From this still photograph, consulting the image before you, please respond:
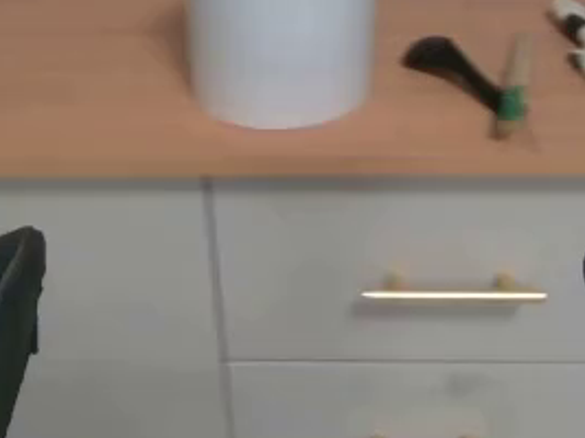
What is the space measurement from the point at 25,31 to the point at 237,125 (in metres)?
0.270

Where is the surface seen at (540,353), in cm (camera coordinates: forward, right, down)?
(60.5, 20.9, 11.5)

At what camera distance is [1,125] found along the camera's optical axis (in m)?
0.492

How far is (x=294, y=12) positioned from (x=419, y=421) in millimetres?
398

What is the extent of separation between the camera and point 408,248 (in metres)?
0.532

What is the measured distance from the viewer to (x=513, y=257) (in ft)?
1.766

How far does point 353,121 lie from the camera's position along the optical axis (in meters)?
0.502

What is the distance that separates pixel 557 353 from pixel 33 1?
59.2 centimetres

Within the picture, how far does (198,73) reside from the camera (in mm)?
494

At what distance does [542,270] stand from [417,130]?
0.503 feet

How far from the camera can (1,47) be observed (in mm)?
612

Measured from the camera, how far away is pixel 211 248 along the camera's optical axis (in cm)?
53.3

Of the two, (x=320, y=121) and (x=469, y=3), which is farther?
(x=469, y=3)

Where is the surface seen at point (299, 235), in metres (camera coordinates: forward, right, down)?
(0.525, 0.005, 0.013)

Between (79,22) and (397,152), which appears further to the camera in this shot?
(79,22)

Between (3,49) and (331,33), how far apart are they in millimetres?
304

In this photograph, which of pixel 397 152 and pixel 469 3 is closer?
pixel 397 152

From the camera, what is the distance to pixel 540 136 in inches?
19.39

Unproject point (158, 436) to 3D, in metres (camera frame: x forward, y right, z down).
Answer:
(0.683, -0.130, 0.214)

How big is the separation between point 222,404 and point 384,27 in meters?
0.370

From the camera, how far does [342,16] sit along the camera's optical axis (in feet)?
1.546
